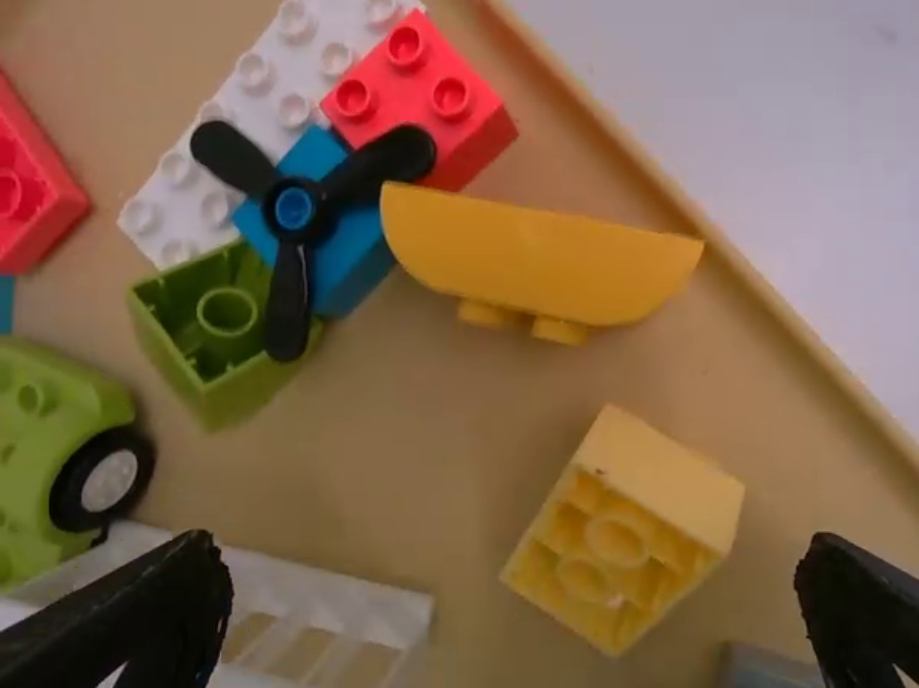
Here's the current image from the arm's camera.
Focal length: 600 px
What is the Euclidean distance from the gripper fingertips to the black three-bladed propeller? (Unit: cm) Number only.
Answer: 9.0
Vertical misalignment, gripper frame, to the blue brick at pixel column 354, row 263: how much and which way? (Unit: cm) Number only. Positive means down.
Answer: -3.0
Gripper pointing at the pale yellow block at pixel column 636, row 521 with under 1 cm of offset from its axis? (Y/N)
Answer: N
